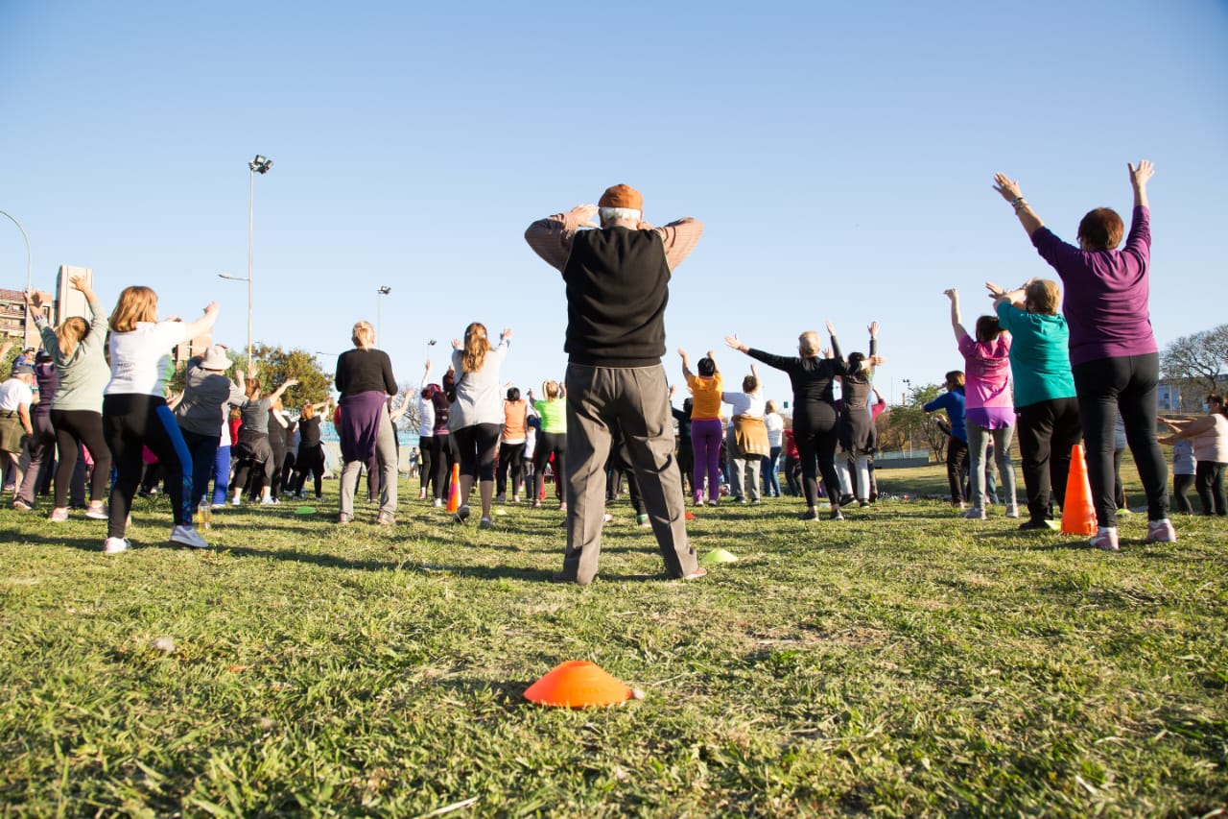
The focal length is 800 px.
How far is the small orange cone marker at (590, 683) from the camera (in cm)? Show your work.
Edges: (523, 692), (642, 692)
True span across the line of sight: about 36.4 cm
Span in pixels = 642 - 523 = 119 px
Distance = focal length * true span / span in pixels = 800 * 36.4 / 119 = 244.7 cm
